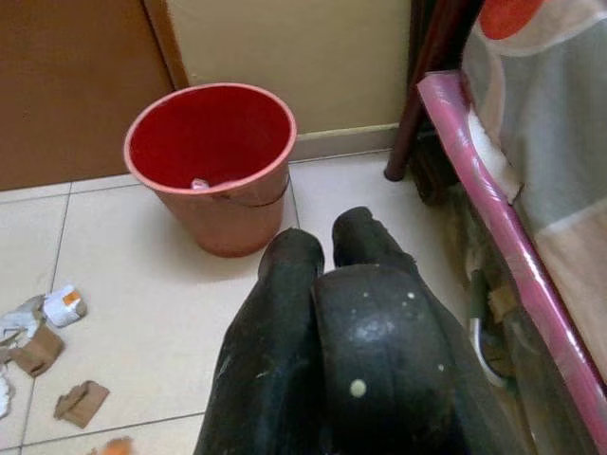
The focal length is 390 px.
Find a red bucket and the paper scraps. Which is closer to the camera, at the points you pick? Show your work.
Red bucket: at (211, 161), depth ≈ 85.1 cm
Paper scraps: at (38, 351), depth ≈ 71.8 cm
Compare the depths: 71.8 < 85.1
Answer: paper scraps
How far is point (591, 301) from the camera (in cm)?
39.4
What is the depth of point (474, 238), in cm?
70.6
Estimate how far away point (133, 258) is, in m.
0.838
